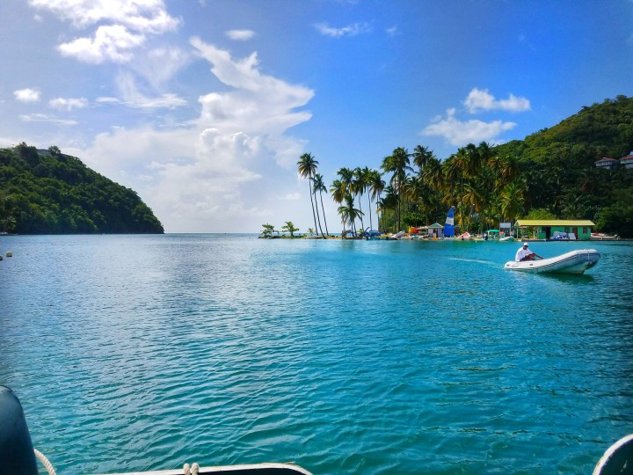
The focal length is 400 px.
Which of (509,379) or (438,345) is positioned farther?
(438,345)

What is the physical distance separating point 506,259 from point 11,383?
4205cm

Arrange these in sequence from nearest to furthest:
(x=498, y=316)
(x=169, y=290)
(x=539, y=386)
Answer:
(x=539, y=386) < (x=498, y=316) < (x=169, y=290)

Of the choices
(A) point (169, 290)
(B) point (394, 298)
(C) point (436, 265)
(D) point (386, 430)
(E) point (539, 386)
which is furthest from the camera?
(C) point (436, 265)

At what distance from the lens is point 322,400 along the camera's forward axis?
8.05m

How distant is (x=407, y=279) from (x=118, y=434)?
22881 millimetres

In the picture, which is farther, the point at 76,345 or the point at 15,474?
the point at 76,345

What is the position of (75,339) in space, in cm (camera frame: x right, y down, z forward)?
(-798, 336, 1312)

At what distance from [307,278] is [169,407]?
2139cm

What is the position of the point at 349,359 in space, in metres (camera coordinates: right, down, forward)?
(0.88, 3.27, 10.65)

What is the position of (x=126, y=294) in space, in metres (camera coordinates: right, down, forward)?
(-10.71, 3.19, 22.33)

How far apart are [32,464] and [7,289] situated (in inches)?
1038

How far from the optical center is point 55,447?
6.47 metres

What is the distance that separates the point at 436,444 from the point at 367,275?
77.1ft

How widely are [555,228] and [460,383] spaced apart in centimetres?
7862

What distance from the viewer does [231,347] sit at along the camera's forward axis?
11.8 m

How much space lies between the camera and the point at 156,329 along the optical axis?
14188 mm

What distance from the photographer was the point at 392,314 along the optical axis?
16328mm

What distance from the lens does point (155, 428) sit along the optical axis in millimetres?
6949

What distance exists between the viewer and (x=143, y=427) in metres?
6.99

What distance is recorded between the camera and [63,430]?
7012mm

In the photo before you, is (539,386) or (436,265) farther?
(436,265)

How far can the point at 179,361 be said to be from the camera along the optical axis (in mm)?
10625
